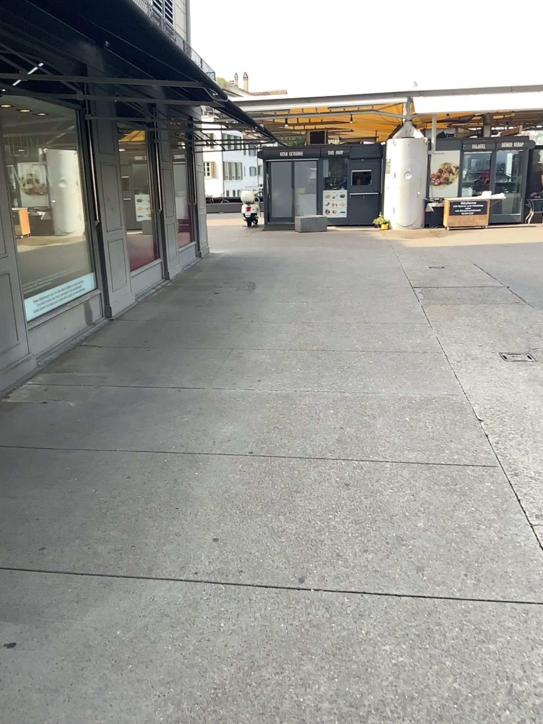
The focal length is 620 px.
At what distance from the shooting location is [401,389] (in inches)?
175

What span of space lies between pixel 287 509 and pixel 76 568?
95 cm

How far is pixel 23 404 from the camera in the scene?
4319 mm

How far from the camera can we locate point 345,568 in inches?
96.2

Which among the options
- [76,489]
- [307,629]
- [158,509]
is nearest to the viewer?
[307,629]

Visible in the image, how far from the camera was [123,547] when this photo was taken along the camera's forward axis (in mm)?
2587

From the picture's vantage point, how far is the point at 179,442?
11.9ft

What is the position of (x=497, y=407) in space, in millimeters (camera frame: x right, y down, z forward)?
(1483, 297, 4100)

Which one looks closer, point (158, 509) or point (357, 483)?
point (158, 509)

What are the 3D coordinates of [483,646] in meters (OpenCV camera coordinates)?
(0.68, 0.91, 2.02)

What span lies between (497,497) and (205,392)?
2193 mm

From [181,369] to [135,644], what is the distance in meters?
3.07

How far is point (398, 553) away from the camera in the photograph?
2.53 meters

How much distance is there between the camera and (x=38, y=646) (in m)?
2.04

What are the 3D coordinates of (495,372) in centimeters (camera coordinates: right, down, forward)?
(173, 8, 483)

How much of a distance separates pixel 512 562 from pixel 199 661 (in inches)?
50.0

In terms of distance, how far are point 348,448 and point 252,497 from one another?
77 centimetres

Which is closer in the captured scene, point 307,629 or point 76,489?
point 307,629

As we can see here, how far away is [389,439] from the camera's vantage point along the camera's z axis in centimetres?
363

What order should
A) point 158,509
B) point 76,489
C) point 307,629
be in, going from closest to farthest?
point 307,629, point 158,509, point 76,489

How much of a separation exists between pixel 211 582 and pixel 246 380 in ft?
7.93

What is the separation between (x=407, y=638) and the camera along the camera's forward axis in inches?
81.2
